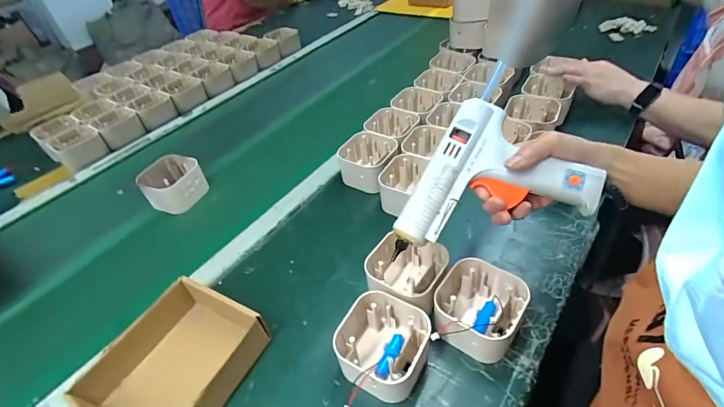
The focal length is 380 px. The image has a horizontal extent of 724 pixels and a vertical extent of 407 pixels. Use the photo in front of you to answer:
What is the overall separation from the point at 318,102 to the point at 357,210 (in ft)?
1.309

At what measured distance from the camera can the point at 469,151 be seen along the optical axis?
1.297ft

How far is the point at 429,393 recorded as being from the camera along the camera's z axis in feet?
1.320

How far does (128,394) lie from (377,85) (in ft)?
2.764

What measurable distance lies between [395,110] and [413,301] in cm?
39.4

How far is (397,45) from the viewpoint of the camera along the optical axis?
106.5cm

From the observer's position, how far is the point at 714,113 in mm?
613

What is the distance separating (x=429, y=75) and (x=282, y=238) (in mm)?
465

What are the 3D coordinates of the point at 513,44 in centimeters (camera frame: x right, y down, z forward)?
(37.7, -39.8, 94.4)

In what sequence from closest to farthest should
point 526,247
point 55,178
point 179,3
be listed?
1. point 526,247
2. point 55,178
3. point 179,3

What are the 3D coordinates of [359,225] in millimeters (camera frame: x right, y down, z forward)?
(-4, 35, 609)

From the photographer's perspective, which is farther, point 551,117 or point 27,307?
point 551,117

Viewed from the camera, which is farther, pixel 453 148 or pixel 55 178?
pixel 55 178

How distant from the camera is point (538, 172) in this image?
14.95 inches

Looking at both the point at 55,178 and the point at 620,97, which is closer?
the point at 620,97

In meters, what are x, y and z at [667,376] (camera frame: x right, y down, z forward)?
(0.183, 0.104, 0.227)

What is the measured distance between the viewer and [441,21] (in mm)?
1116

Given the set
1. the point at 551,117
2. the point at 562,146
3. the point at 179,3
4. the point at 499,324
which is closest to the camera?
the point at 562,146

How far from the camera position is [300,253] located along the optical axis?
0.563 metres

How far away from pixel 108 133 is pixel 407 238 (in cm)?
74.9

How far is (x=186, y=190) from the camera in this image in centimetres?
65.2

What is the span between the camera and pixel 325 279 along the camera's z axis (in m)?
0.526

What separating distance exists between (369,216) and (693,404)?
457 mm
